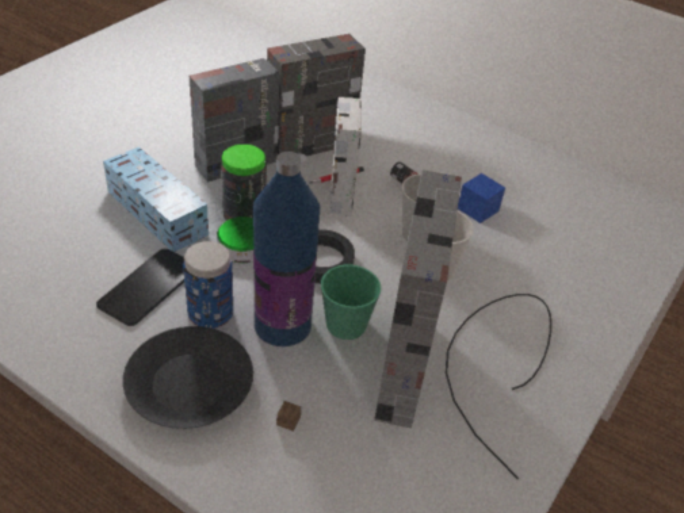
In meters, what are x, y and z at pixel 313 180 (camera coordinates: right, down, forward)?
(-0.053, -0.140, 1.434)

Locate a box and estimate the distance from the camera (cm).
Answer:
(156, 198), 126.8 cm

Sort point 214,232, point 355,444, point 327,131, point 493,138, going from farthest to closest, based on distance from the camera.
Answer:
1. point 493,138
2. point 327,131
3. point 214,232
4. point 355,444

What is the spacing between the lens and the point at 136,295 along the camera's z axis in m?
1.19

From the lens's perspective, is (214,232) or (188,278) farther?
(214,232)

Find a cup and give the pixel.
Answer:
[348,293]

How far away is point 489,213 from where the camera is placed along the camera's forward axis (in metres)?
1.40

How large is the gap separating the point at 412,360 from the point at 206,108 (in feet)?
1.99

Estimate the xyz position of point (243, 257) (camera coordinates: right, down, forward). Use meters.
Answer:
(-0.160, 0.002, 1.257)

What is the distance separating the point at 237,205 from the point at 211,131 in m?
0.15

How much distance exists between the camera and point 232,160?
126.2 cm

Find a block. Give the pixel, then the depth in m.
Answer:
(289,416), 1.029 m

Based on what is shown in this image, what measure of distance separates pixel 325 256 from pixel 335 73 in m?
0.35

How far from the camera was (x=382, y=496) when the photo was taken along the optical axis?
0.98m

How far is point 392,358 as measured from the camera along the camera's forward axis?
0.97m

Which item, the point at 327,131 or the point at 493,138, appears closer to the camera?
the point at 327,131

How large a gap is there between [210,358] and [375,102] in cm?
77.0

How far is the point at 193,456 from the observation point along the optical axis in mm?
1002

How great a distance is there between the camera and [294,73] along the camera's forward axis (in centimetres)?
136.0

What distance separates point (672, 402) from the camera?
1965 millimetres
